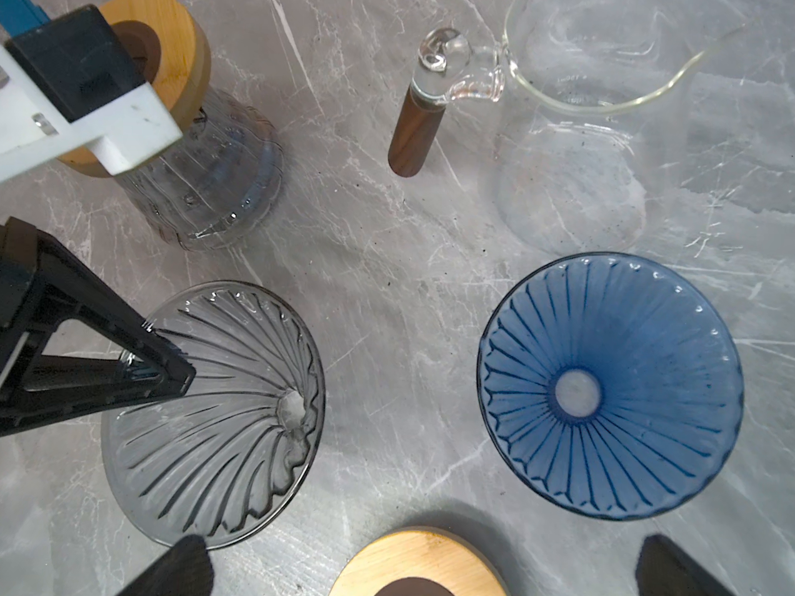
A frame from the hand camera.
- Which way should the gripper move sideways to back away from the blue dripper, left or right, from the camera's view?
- left
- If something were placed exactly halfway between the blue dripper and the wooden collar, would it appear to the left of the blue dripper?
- yes
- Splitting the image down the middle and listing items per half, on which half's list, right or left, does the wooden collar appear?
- left
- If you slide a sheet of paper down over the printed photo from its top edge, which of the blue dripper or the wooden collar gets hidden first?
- the wooden collar
